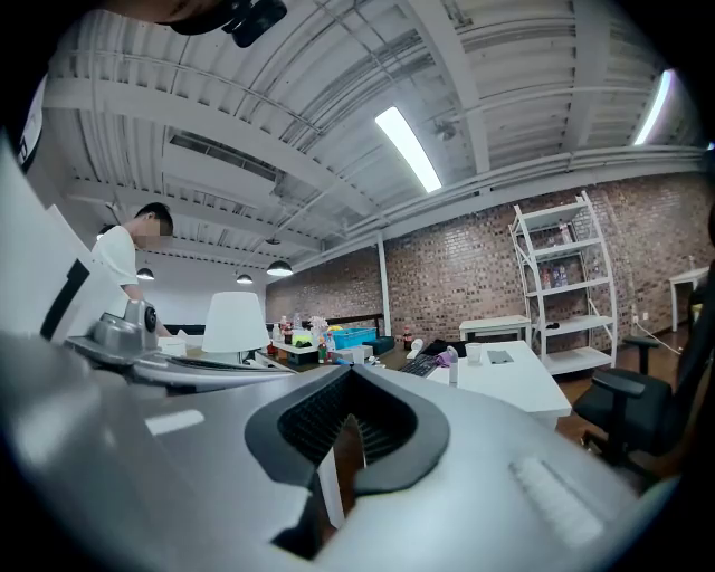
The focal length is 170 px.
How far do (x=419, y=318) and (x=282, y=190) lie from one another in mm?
2970

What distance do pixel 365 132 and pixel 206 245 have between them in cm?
454.9

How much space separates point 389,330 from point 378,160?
2.578 metres

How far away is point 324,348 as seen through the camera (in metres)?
0.953

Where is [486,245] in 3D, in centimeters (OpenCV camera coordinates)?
(191.4, -52.9, 205.1)

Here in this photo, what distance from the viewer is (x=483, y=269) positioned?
2058 mm

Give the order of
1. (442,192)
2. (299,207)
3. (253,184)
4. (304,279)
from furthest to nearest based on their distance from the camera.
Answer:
(304,279)
(299,207)
(442,192)
(253,184)

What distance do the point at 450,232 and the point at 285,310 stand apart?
4.909m

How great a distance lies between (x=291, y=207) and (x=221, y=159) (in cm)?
122.6

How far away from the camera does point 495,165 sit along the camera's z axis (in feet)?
5.884

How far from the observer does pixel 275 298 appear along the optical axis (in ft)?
18.463

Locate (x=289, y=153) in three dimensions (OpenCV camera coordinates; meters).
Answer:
(-0.752, -1.492, 1.613)

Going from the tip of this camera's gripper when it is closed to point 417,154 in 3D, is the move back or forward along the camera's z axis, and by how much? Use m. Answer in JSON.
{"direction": "forward", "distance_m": 1.185}

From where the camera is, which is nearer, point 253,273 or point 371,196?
point 371,196

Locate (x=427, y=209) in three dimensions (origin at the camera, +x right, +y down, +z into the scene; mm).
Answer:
(1257, -1250, 2651)

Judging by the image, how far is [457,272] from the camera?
228.7cm

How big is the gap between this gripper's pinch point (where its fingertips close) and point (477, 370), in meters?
0.733

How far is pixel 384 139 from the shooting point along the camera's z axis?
162.9cm

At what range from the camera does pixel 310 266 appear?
14.953 ft

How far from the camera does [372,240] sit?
329.9cm

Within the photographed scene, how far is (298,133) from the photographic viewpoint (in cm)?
145.6

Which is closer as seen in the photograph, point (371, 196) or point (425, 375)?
point (425, 375)

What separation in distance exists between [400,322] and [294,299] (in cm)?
333.3

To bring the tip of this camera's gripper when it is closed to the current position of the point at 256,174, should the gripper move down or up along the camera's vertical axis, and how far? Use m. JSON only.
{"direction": "up", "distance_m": 1.321}

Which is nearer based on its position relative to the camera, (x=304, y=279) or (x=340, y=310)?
(x=340, y=310)

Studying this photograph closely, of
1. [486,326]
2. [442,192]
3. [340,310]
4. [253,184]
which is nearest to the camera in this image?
[486,326]

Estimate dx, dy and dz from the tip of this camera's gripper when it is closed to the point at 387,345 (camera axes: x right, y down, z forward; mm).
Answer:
(235, 398, 1021)
